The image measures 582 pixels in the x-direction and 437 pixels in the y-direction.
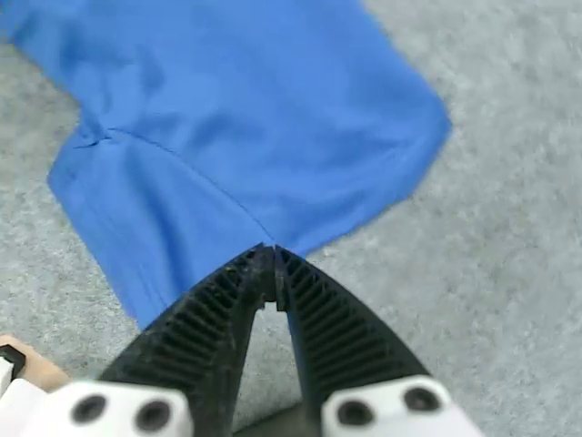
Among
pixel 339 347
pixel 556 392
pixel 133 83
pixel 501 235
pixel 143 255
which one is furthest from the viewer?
pixel 556 392

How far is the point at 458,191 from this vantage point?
0.892ft

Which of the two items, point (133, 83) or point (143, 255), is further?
point (143, 255)

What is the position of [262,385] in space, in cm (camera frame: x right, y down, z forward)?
(-1.7, 12.4, 29.6)

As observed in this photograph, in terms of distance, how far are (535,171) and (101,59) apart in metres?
0.276

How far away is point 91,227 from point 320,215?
0.453 feet

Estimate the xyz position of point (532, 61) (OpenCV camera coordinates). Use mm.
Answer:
(151, -92, 253)

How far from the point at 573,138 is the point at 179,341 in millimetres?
292

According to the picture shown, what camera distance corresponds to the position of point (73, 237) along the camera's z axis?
9.63 inches

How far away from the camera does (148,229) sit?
0.819 feet

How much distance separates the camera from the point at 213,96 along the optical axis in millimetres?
232

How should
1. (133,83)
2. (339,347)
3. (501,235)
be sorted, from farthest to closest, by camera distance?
1. (501,235)
2. (133,83)
3. (339,347)

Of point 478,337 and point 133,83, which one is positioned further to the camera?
point 478,337

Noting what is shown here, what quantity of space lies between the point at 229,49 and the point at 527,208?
22.3 centimetres

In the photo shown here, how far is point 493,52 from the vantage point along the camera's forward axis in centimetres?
24.8

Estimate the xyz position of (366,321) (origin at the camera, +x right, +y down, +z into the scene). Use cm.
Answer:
(1.9, 2.6, 9.7)

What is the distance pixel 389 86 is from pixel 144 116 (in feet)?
0.468

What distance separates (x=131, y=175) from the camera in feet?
0.783

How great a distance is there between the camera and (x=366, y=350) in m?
0.090

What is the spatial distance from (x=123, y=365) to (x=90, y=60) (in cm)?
18.8

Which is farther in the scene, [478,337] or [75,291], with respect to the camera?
[478,337]

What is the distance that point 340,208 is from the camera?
0.262 metres

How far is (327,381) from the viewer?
0.274 feet
